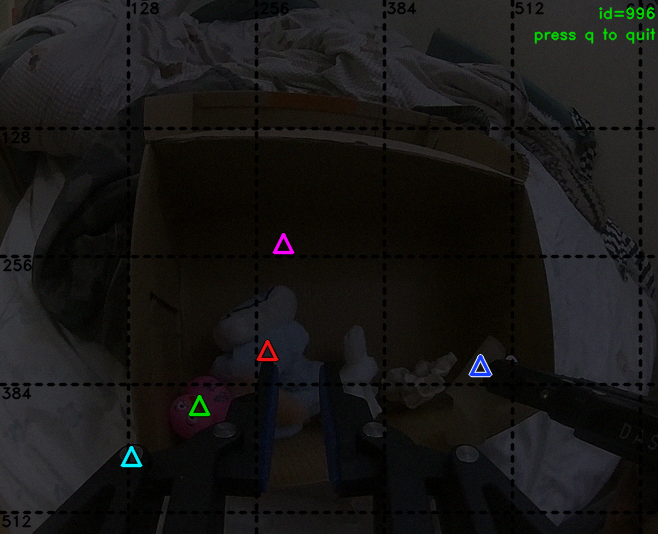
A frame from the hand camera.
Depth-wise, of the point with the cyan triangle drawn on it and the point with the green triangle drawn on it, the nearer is the point with the cyan triangle drawn on it.
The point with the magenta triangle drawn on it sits 10.0 in from the camera.
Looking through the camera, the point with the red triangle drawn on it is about 7.2 in away.
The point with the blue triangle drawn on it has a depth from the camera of 6.2 in.
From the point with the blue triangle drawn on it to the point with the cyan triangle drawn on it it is 6.8 in.
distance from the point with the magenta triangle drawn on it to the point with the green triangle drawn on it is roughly 5.8 in
